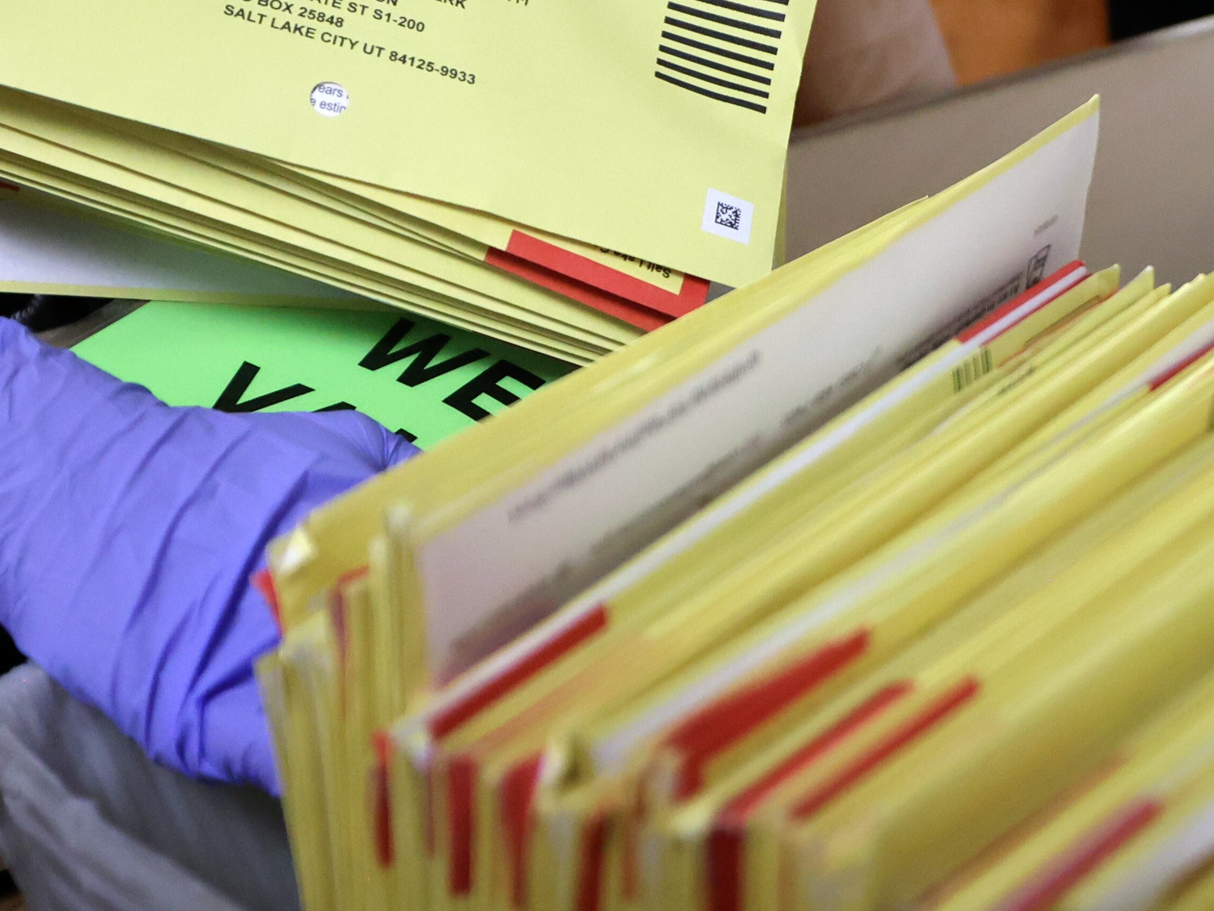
**Question:** Judging from the image, how far is the green paper sign at pixel column 318, row 362 from the purple latex glove at pixel column 106, row 538 (inches)? Reply in plain English.
**Answer:** Estimated: 3.7 in.

**Question:** Judging from the image, how far is the surface at column 134, row 40 from the surface at column 825, row 468 (inches)? Reply in plain English.
**Answer:** Estimated: 9.0 in.

**Question:** Judging from the image, how far is the surface at column 1144, row 134 from the surface at column 517, row 107 (inches)? Reply in plain English.
**Answer:** Estimated: 13.1 in.

**Question:** The surface at column 1144, row 134 vs the green paper sign at pixel column 318, row 362: is the first one nearer the camera? Yes or no?
**Answer:** No

